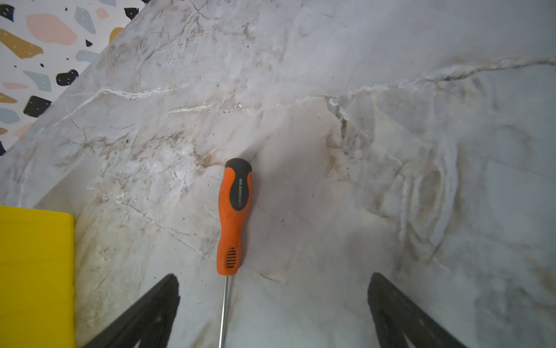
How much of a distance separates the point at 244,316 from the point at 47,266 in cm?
23.7

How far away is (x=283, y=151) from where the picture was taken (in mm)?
169

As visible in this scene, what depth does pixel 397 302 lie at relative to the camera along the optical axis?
7.3cm

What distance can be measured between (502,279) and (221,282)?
0.173m

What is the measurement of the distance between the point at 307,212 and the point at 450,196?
8.7 centimetres

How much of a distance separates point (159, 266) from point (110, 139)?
0.208m

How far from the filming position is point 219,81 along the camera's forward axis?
8.95 inches

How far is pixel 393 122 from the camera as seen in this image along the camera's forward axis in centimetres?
14.1

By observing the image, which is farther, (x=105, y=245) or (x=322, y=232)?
(x=105, y=245)

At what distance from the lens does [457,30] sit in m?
0.142

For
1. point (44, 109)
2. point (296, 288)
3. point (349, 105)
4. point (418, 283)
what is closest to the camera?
point (418, 283)

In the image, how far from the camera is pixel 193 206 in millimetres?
191

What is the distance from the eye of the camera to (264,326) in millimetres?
137

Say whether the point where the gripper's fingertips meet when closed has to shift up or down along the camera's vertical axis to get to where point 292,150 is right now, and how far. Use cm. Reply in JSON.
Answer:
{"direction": "up", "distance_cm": 6.7}

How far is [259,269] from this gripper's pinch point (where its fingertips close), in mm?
59

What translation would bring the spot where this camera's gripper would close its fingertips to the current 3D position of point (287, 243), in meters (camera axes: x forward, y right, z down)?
(0.052, 0.012, 0.000)

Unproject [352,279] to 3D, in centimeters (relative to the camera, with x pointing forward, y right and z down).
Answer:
(12.4, 5.1, 6.4)

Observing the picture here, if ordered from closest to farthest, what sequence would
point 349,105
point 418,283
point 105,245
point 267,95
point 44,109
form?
point 418,283
point 349,105
point 267,95
point 105,245
point 44,109

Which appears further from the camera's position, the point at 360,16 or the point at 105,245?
the point at 105,245

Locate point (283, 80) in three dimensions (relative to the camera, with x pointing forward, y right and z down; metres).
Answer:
(0.191, 0.010, -0.084)

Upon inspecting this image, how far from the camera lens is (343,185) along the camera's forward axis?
0.142 m

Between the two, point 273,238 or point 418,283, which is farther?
point 273,238

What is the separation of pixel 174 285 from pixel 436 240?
0.144 metres

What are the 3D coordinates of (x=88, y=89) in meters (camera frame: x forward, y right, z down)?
(0.366, -0.348, -0.145)

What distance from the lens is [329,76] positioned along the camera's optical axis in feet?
0.564

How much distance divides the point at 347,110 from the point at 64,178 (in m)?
0.421

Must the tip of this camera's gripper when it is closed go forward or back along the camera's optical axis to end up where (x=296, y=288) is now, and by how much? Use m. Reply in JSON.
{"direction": "forward", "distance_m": 0.041}
